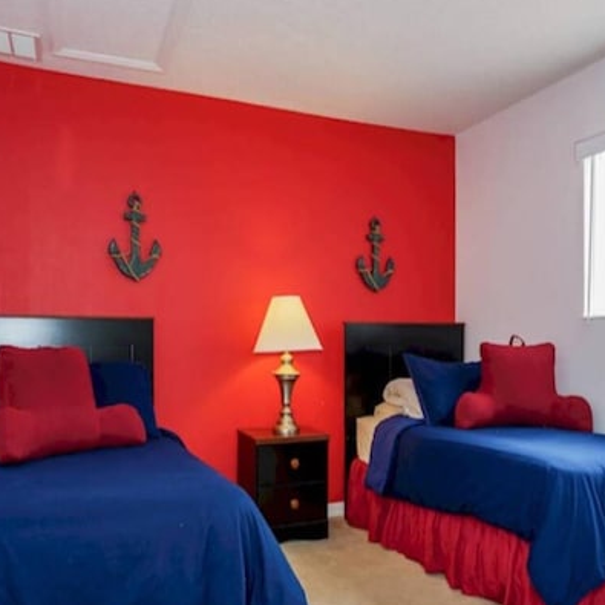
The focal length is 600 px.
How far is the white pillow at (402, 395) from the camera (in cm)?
352.0
